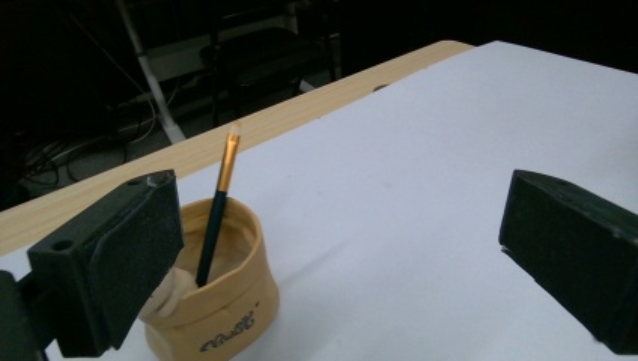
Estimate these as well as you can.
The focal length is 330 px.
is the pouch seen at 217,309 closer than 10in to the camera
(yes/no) yes
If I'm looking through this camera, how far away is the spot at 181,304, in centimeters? 15.3cm
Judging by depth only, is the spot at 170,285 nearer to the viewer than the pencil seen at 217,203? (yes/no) yes
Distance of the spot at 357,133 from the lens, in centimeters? 38.3cm
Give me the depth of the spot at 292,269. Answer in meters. 0.250m
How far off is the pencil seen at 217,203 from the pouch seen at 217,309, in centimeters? 6.0cm
